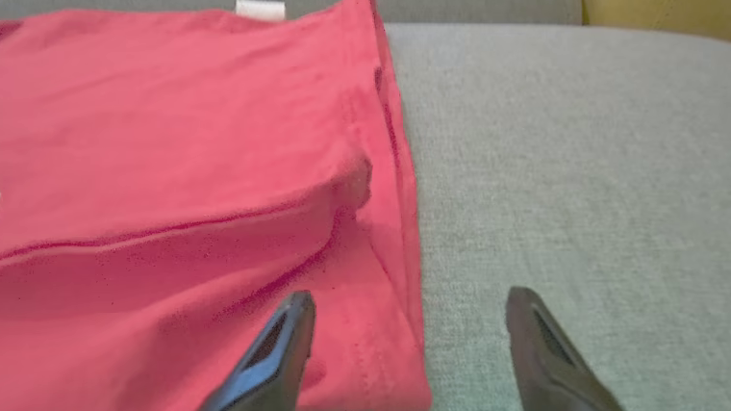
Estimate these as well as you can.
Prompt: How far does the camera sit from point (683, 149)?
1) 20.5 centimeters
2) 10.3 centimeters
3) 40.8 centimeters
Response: 1

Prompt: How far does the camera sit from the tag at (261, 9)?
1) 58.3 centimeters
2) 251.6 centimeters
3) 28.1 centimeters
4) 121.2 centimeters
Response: 3

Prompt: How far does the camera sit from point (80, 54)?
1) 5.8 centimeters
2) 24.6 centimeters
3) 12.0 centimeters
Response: 2

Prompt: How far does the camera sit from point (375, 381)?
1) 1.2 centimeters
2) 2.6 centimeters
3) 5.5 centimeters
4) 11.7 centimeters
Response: 4

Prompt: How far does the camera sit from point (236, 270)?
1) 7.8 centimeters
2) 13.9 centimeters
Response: 2

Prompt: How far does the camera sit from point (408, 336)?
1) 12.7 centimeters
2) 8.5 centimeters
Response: 1

